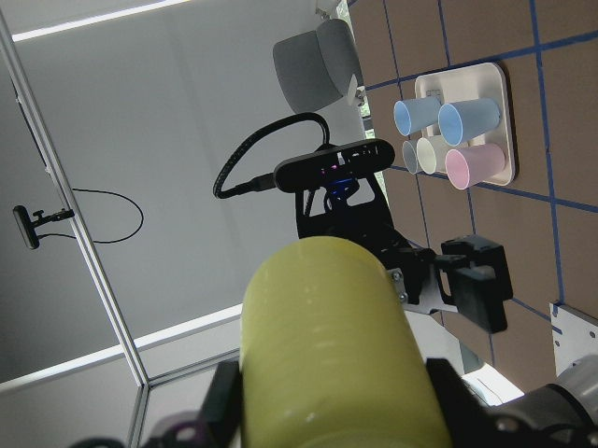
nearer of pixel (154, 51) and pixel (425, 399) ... Pixel (425, 399)
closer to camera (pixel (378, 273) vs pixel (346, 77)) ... Pixel (378, 273)
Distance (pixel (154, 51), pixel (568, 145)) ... 83.5 inches
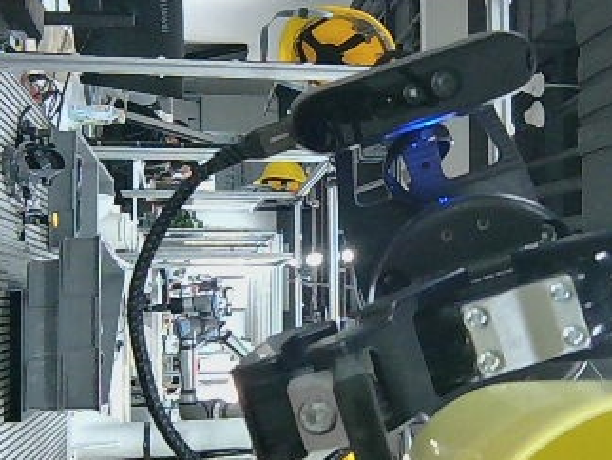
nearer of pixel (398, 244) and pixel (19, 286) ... Pixel (398, 244)
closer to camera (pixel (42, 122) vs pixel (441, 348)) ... Pixel (441, 348)
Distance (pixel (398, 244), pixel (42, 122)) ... 80.7 inches
